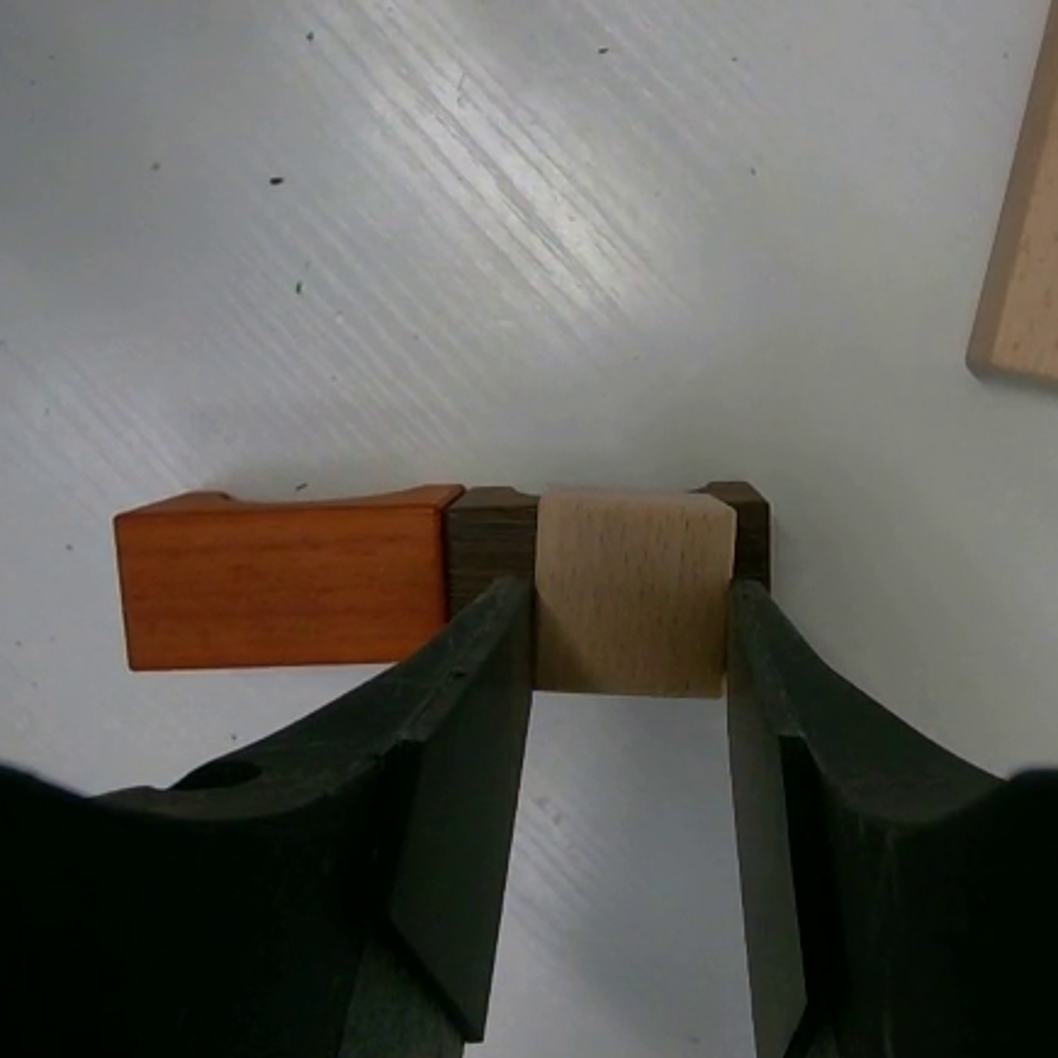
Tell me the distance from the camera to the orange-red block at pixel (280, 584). about 173 mm
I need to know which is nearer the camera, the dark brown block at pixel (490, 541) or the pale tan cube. the pale tan cube
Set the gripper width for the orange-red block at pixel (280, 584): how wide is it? about 30 mm
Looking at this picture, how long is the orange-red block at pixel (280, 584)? about 59 mm
